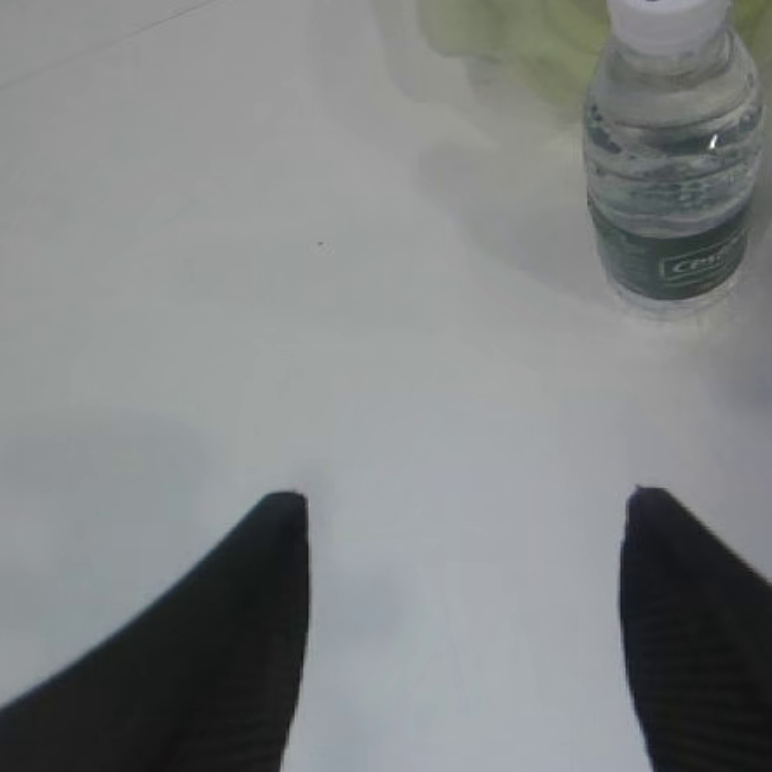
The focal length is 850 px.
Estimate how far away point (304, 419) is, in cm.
40.2
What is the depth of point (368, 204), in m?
0.438
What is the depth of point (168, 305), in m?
0.446
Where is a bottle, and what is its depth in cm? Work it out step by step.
Location: (673, 140)
Opposite edges: (584, 126), (762, 126)
Size in pixels = 762 - 584 = 178 px
True size ≈ 5.5 cm
Depth = focal length * true size / size in pixels = 850 * 5.5 / 178 = 26.3 cm
